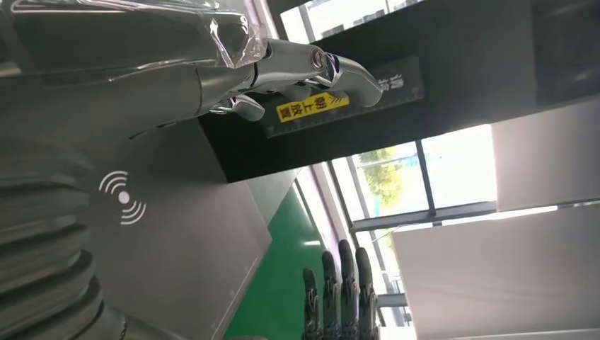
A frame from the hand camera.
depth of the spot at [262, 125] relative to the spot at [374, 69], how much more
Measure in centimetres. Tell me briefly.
7.0 cm.

